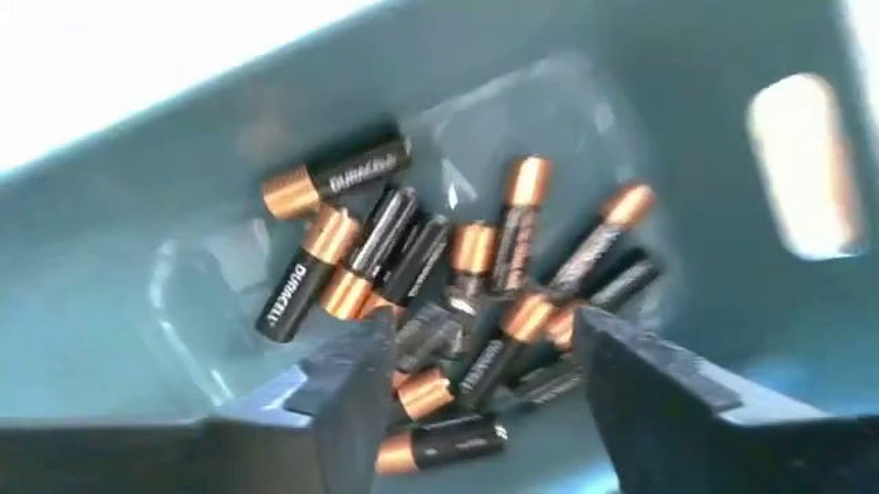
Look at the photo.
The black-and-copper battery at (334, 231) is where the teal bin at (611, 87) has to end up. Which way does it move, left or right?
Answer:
left
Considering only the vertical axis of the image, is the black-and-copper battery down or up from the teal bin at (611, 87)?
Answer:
down
